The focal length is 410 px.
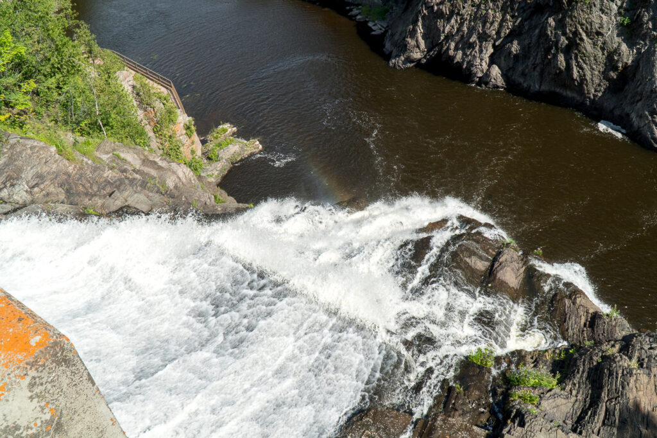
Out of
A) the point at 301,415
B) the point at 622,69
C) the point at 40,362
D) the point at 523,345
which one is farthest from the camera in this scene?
the point at 622,69

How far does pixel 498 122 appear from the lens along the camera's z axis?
29844 mm

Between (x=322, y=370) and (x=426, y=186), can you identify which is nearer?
(x=322, y=370)

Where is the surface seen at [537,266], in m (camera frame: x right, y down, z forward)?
(8.91, 2.01, 17.38)

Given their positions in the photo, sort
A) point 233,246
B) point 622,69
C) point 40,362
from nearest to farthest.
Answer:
point 40,362 < point 233,246 < point 622,69

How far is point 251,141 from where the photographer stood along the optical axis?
30.0m

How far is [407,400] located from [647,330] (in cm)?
1128

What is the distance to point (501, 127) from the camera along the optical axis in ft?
96.4

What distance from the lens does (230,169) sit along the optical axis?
2819 centimetres

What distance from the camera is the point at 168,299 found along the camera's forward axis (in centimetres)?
1623

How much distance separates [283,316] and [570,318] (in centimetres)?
1077

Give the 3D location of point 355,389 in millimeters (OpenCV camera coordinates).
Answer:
(884, 5522, 13203)

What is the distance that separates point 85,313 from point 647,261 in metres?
24.9

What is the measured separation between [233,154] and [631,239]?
2424 centimetres

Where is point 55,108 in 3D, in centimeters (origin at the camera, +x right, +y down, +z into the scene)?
(-1566, -635, 2336)

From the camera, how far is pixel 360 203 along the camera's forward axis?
23.5 metres

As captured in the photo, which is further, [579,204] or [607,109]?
[607,109]

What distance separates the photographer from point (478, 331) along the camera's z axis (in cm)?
1516

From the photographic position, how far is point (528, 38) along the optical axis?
31.4m

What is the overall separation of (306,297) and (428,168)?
14.0m

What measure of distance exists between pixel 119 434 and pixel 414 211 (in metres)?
18.5

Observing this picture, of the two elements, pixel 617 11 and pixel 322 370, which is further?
pixel 617 11

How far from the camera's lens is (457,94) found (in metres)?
33.6
